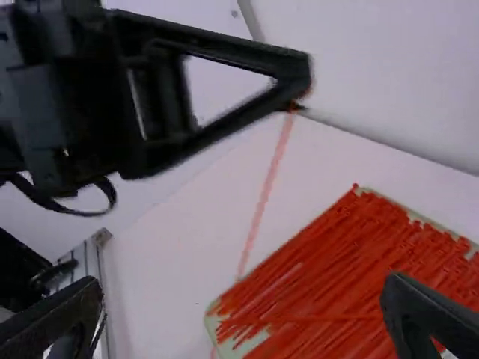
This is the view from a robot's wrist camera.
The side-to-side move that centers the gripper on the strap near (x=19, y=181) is 4 inches to the left.
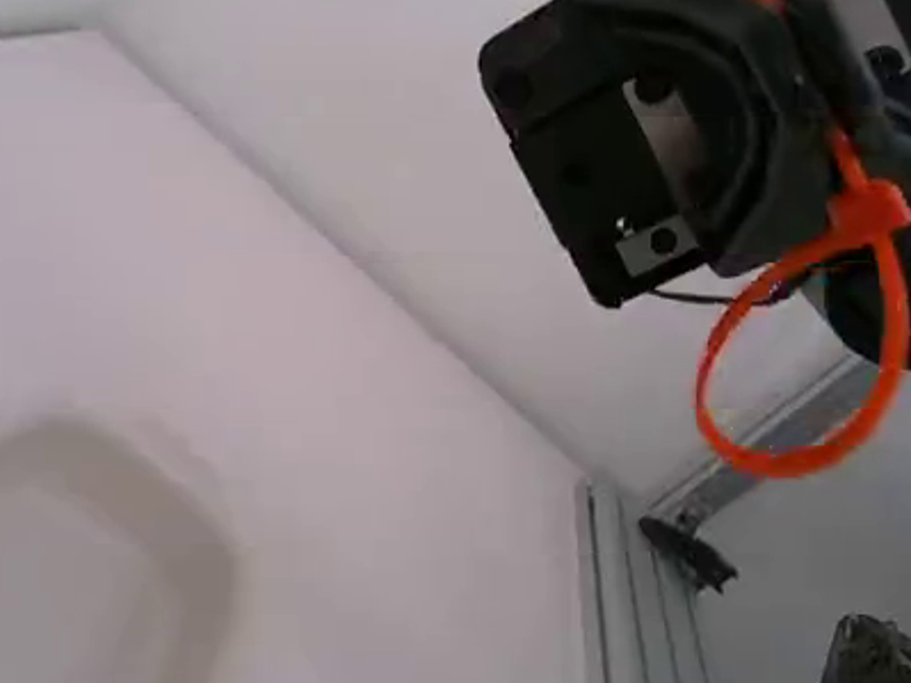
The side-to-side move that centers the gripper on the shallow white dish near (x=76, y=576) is 6 inches to the left.
